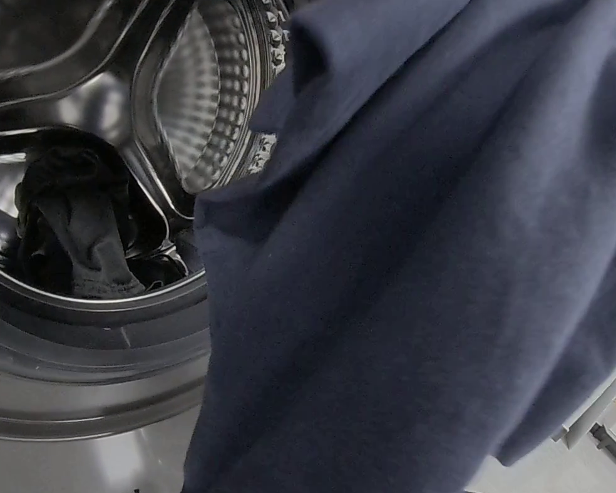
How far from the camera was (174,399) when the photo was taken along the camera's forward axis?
0.876 ft

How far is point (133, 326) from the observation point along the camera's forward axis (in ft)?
0.82

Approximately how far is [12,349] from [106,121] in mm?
320

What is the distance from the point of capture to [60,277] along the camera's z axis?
0.841 ft

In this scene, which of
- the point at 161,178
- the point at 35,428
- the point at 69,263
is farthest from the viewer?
the point at 161,178

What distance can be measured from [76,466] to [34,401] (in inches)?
3.79

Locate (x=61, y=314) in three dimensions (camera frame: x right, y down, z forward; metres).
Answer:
(-0.195, 0.043, 0.213)

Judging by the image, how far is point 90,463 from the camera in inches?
8.42

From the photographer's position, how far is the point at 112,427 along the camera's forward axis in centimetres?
21.8

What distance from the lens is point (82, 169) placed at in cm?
32.9

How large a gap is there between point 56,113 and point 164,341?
312 millimetres

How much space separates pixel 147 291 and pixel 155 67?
0.949 ft

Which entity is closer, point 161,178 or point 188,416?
point 188,416

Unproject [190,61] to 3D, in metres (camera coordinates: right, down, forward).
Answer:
(-0.153, -0.261, 0.418)

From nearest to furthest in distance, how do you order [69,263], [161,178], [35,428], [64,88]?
[35,428]
[69,263]
[64,88]
[161,178]

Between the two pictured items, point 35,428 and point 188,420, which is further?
point 188,420

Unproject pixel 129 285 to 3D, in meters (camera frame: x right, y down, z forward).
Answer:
(-0.172, 0.031, 0.288)

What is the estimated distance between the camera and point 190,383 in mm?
275

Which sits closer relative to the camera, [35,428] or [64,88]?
[35,428]

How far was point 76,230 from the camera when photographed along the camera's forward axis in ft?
0.92

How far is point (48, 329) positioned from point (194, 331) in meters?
0.12

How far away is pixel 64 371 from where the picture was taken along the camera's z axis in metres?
0.17

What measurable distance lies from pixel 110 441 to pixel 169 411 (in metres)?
0.06
